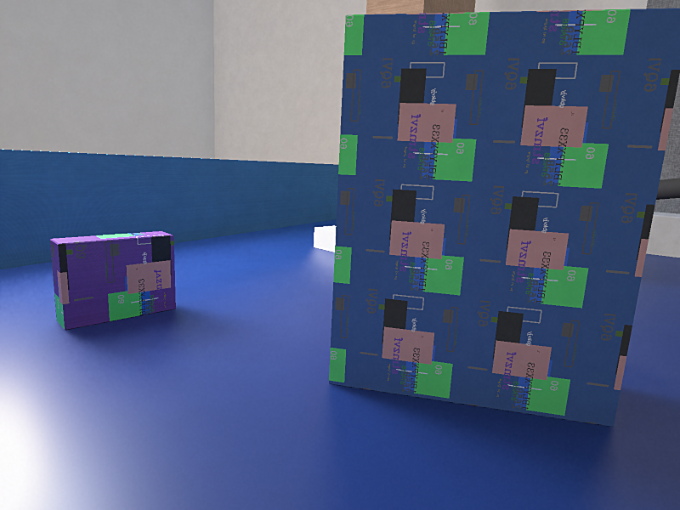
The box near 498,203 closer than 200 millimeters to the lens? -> no
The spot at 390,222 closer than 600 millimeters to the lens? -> yes
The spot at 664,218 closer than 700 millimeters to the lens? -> no
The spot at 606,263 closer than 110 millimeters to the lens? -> no
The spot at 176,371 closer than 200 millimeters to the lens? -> no
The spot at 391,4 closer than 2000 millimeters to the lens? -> yes
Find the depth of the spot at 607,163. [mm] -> 228 millimeters
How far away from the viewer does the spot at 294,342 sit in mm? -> 347 millimeters
